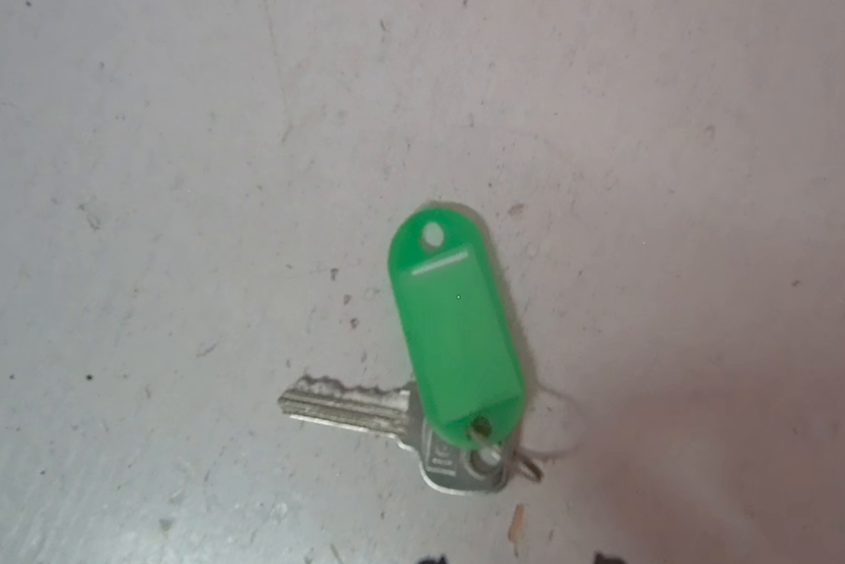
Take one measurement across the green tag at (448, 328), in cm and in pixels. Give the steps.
True size ~ 2.2 cm
Edges: (406, 340), (504, 314)
Size in pixels = sqrt((504 - 406)**2 + (340 - 314)**2) = 101 px
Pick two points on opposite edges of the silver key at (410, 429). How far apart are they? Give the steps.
True size ~ 5.0 cm
Edges: (303, 376), (506, 476)
Size in pixels = sqrt((506 - 303)**2 + (476 - 376)**2) = 226 px
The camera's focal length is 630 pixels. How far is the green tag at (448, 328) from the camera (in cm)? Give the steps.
Distance from the camera = focal length * true size / size in pixels = 630 * 2.2 / 101 = 13.7 cm
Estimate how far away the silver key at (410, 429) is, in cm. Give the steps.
Distance from the camera = focal length * true size / size in pixels = 630 * 5.0 / 226 = 13.9 cm
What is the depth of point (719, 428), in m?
0.131
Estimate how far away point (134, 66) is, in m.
0.157
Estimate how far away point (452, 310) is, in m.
0.138
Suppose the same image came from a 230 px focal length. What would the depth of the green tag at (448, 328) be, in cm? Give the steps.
Distance from the camera = focal length * true size / size in pixels = 230 * 2.2 / 101 = 5.0 cm
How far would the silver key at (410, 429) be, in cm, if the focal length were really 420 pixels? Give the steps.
Distance from the camera = focal length * true size / size in pixels = 420 * 5.0 / 226 = 9.3 cm
